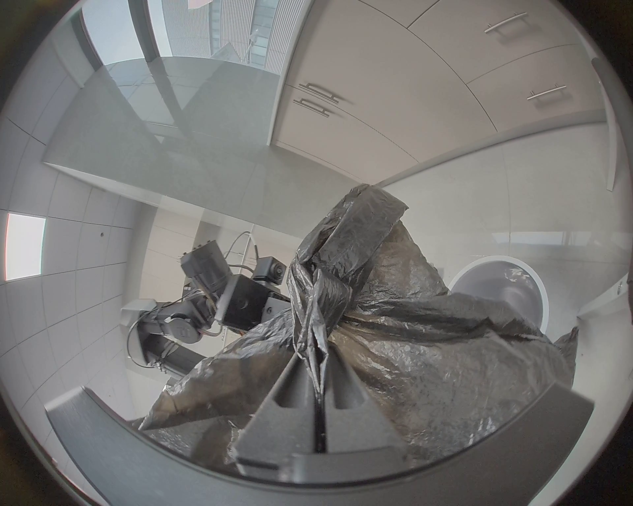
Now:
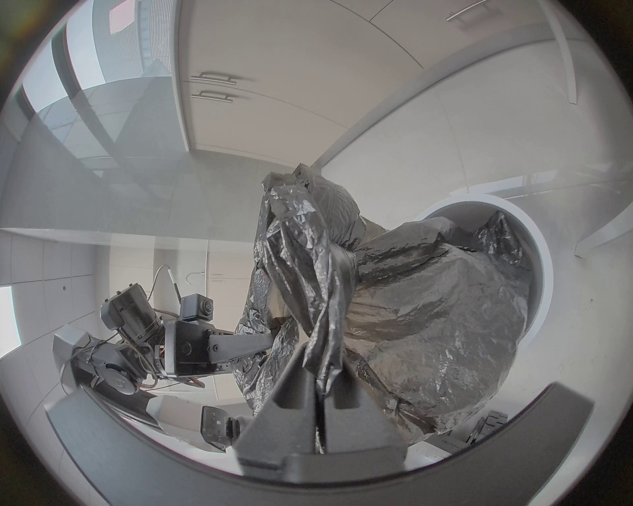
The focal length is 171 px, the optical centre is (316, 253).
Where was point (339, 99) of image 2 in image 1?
[419, 138]
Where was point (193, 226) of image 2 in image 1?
[261, 214]
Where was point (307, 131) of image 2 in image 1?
[382, 156]
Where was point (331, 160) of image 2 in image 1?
[392, 183]
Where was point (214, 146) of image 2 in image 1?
[294, 147]
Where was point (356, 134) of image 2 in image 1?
[423, 167]
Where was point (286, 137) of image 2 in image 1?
[362, 156]
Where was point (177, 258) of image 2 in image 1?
[219, 234]
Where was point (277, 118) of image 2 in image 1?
[361, 139]
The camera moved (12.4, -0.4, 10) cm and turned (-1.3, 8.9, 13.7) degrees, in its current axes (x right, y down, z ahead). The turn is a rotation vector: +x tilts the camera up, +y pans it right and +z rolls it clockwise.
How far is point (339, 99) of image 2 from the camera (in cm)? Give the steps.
In image 1: (419, 138)
Lens distortion: too large to triangulate
Estimated depth ~ 46.6 cm
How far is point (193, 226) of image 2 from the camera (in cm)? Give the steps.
In image 1: (261, 214)
Lens distortion: too large to triangulate
Estimated depth ~ 68.3 cm
